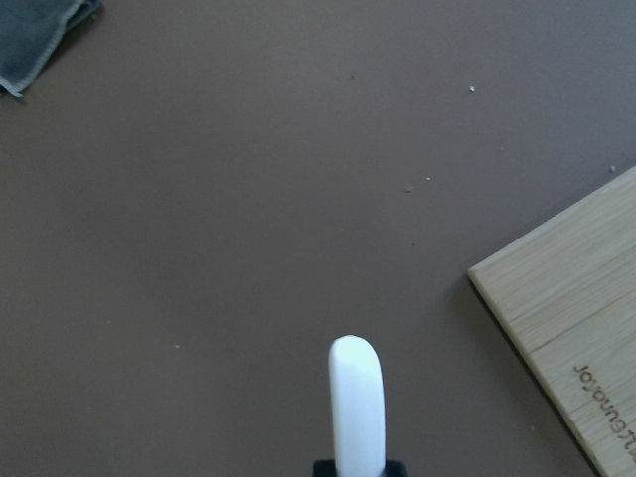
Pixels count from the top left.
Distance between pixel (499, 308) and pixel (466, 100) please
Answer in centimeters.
14.9
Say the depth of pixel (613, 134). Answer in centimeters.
31.7
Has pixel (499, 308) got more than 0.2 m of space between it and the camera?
yes
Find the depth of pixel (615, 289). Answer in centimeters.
29.3
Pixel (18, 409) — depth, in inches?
13.8
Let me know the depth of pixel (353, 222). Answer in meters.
0.334
